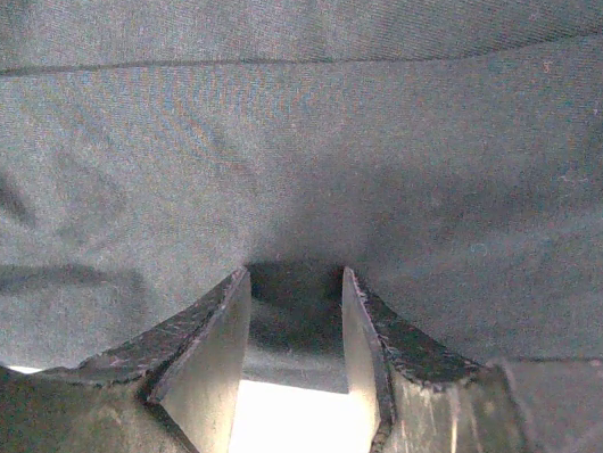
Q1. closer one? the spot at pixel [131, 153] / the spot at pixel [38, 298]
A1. Pretty sure it's the spot at pixel [131, 153].

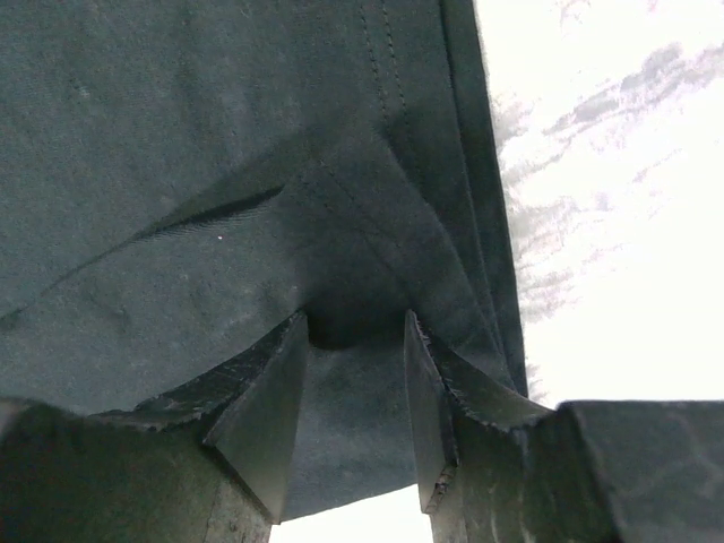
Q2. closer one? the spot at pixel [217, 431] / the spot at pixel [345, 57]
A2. Pretty sure it's the spot at pixel [217, 431].

